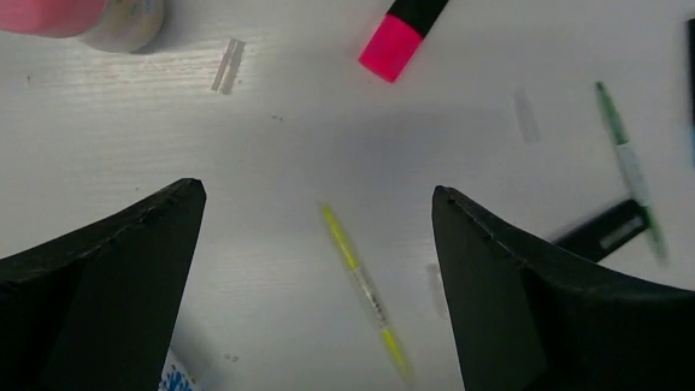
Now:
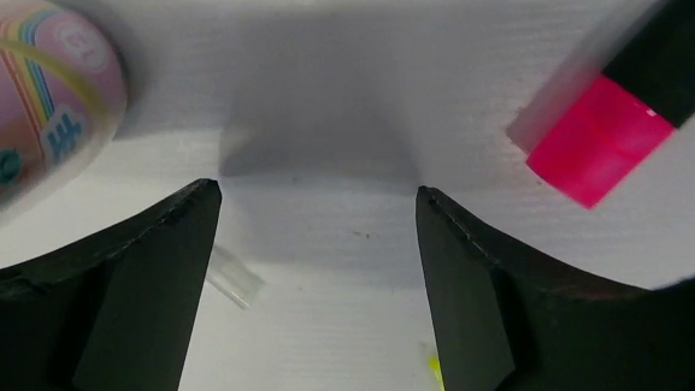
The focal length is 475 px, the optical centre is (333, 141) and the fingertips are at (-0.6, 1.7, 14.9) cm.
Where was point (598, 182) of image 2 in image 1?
[394, 67]
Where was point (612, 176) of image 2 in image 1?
[399, 62]
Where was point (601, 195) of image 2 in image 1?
[397, 74]
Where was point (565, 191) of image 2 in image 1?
[378, 71]
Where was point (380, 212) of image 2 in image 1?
[287, 101]
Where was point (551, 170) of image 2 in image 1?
[369, 61]
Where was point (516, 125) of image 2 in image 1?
[350, 48]
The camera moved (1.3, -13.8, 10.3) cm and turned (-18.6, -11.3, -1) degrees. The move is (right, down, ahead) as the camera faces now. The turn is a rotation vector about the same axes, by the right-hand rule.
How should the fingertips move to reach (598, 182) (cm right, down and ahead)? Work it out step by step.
Match in image 1: (394, 67)
Lens distortion: small
Corrected for the turn = (394, 67) rotated by (18.6, 11.3, 1) degrees = (510, -113)
Shift in y = -113 − 182 = -295 px
Pixels from centre = -113 − 141 = -254 px
Depth = (focal length × move down − pixels from centre × move ahead) / shift = (475 × (-13.8) − (-254) × 10.3) / (-295) = (-6555 − (-2616.2)) / (-295) = -3938.8 / (-295) = 13.4 cm
Right of the camera = (x − centre x) × depth / focal length = (598 − 333) × 13.4 / 475 = 7.5 cm
Down from the camera = (y − centre y) × depth / focal length = (182 − 141) × 13.4 / 475 = 1.2 cm
Offset = (right, down, depth) − fingertips = (7.5, 1.2, 13.4) − (-0.6, 1.7, 14.9) = (8.1, -0.5, -1.5) cm
Would closing now pinch that exact spot? no
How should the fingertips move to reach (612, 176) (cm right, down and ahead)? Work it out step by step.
Match in image 1: (399, 62)
Lens distortion: small
Corrected for the turn = (399, 62) rotated by (18.6, 11.3, 1) degrees = (517, -120)
Shift in y = -120 − 176 = -296 px
Pixels from centre = -120 − 141 = -261 px
Depth = (focal length × move down − pixels from centre × move ahead) / shift = (475 × (-13.8) − (-261) × 10.3) / (-296) = (-6555 − (-2688.3)) / (-296) = -3866.7 / (-296) = 13.1 cm
Right of the camera = (x − centre x) × depth / focal length = (612 − 333) × 13.1 / 475 = 7.7 cm
Down from the camera = (y − centre y) × depth / focal length = (176 − 141) × 13.1 / 475 = 1.0 cm
Offset = (right, down, depth) − fingertips = (7.7, 1.0, 13.1) − (-0.6, 1.7, 14.9) = (8.3, -0.7, -1.8) cm
Would closing now pinch that exact spot? no
